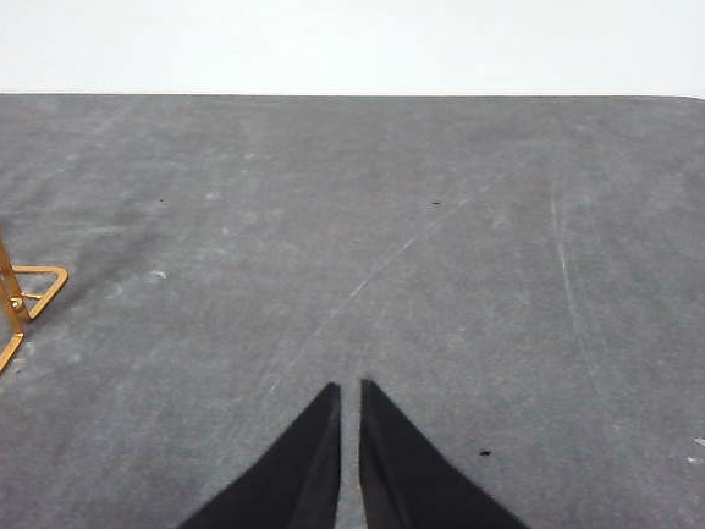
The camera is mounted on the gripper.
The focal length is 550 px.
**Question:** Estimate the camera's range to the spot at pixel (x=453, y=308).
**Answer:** I'd estimate 33.3 centimetres.

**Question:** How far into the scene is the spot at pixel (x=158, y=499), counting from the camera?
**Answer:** Depth: 22.8 centimetres.

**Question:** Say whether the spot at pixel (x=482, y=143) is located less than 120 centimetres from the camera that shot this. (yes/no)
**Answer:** yes

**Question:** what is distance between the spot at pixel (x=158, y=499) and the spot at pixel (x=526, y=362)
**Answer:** That's roughly 19.1 centimetres.

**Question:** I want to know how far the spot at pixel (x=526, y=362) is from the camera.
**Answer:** 29.6 centimetres, roughly.

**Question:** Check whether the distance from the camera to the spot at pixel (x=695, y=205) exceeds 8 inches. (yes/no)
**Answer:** yes

